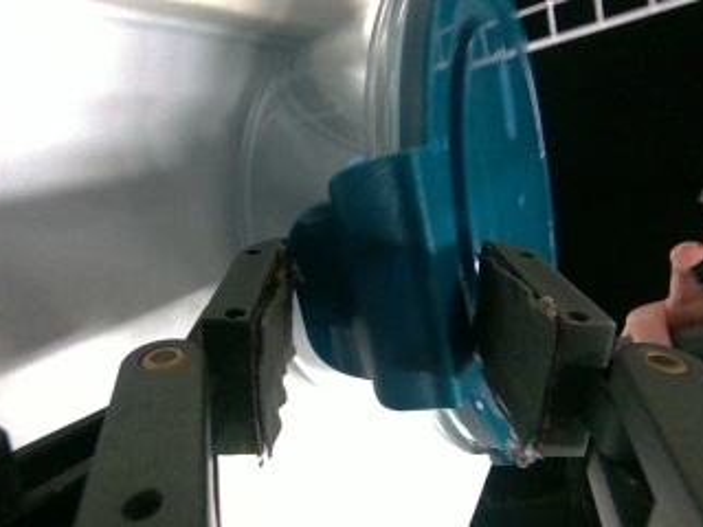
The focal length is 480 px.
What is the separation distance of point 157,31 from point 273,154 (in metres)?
0.046

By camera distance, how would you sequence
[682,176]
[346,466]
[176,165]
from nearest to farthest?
[176,165]
[346,466]
[682,176]

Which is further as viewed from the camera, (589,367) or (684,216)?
(684,216)

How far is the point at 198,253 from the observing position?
5.03 inches

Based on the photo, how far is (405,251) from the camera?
8.9 cm

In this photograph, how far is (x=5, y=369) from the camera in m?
0.086

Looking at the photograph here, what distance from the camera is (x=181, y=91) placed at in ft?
0.415

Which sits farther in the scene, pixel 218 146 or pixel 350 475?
pixel 350 475

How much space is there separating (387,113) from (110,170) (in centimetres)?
6.4

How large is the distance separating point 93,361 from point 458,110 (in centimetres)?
9.3

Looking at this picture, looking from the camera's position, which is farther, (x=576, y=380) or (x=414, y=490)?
(x=414, y=490)

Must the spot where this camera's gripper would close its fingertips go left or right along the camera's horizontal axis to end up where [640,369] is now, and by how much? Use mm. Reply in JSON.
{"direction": "right", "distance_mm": 32}

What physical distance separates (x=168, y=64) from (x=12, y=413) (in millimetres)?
90

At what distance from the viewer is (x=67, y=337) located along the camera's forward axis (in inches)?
3.79

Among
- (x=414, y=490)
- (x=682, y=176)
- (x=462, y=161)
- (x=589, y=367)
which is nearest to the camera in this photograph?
(x=589, y=367)

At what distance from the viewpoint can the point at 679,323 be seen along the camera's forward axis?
0.945ft

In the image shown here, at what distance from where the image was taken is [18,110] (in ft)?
0.300

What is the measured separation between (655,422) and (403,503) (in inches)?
7.48

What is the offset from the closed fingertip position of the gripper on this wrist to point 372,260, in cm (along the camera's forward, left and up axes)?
(-2.2, 0.3, 0.8)

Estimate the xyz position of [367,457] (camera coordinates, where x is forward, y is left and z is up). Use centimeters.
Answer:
(19.6, -0.7, -8.0)

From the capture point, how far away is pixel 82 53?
10.4cm

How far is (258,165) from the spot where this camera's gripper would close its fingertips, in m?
0.059

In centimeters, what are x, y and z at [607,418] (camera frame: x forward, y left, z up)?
(6.7, -3.5, -2.1)

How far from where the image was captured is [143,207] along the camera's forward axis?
114 millimetres

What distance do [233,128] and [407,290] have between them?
3.22 inches

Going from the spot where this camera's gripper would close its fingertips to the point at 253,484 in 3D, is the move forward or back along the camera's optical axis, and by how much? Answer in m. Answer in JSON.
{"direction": "forward", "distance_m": 0.024}

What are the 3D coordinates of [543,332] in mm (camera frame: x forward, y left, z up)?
(74, -30, -11)
